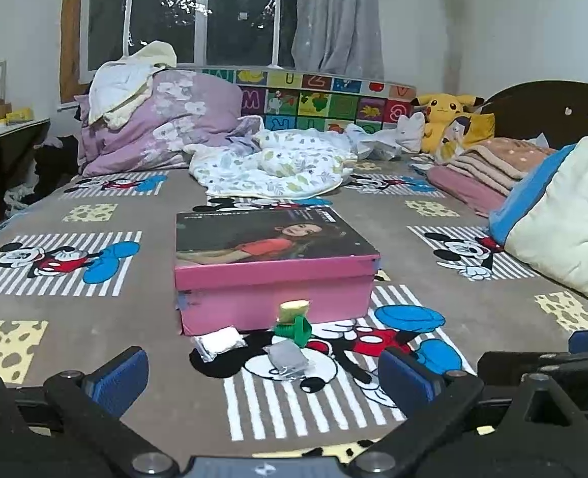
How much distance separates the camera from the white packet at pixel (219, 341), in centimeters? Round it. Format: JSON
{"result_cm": 50}
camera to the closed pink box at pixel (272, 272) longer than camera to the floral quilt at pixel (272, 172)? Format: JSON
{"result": false}
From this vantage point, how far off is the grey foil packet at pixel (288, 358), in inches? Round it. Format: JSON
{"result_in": 19}
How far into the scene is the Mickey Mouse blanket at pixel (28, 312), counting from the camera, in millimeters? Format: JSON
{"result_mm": 507}
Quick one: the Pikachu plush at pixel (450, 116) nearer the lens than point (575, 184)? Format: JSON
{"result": false}
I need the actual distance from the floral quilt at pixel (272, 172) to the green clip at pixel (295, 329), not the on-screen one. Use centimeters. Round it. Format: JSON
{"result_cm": 86}
